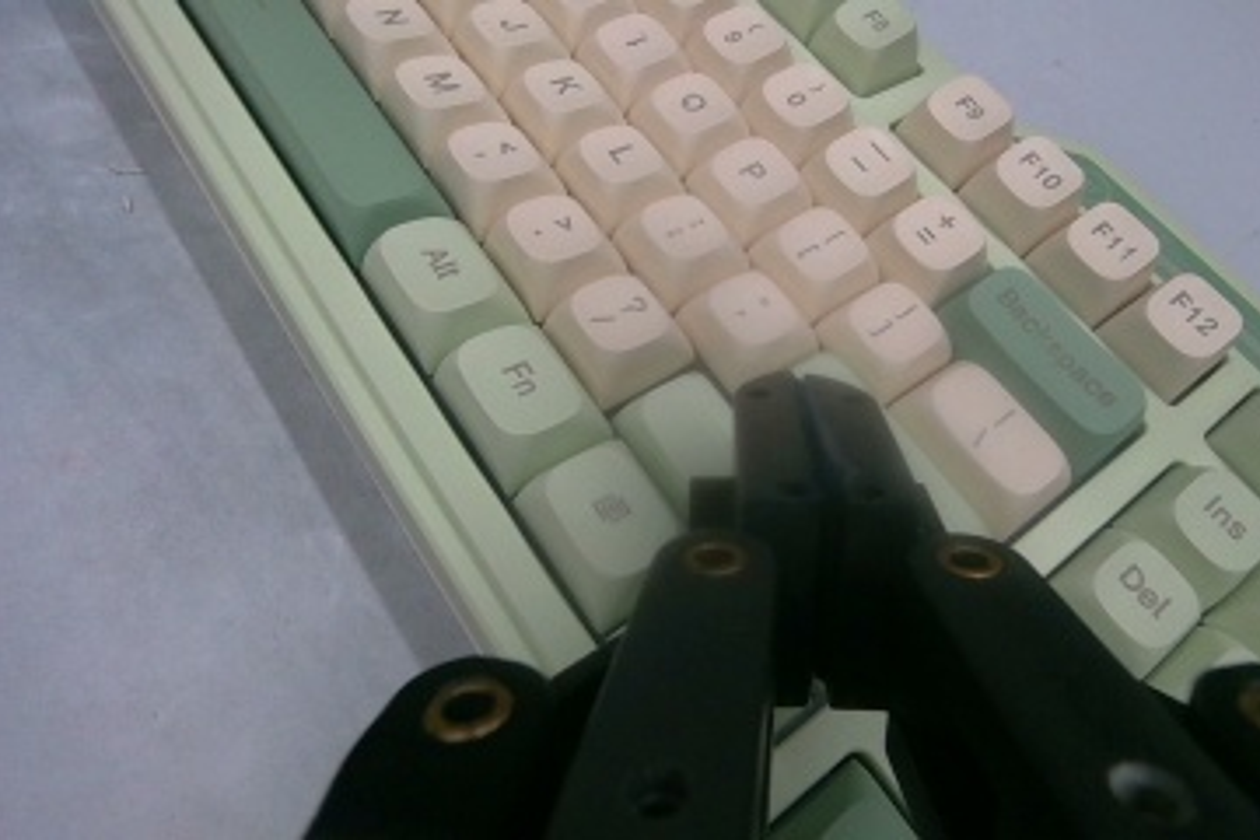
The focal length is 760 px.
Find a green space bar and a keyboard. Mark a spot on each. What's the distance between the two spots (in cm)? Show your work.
Green space bar: pixel (355, 169), depth ≈ 12.1 cm
Keyboard: pixel (589, 208), depth ≈ 13.0 cm
Difference in the image plane ≈ 3.6 cm
Depth difference = 13.0 - 12.1 = 0.9 cm
Total distance = sqrt(difference in the image plane^2 + depth difference^2) = sqrt(3.6^2 + 0.9^2) = 3.7 cm
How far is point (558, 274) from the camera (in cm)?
11.8
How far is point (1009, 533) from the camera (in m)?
0.116
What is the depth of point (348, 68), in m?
0.133
